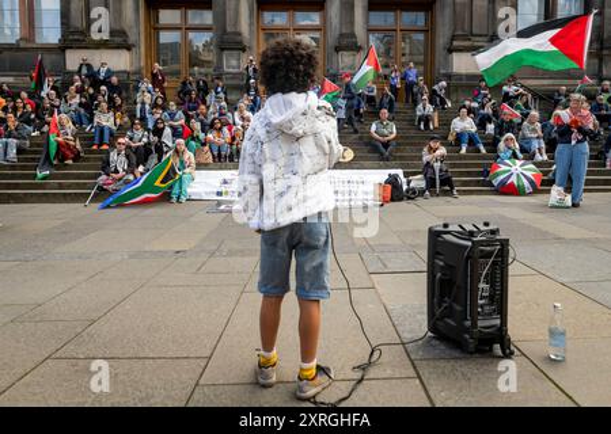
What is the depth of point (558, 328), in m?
3.621
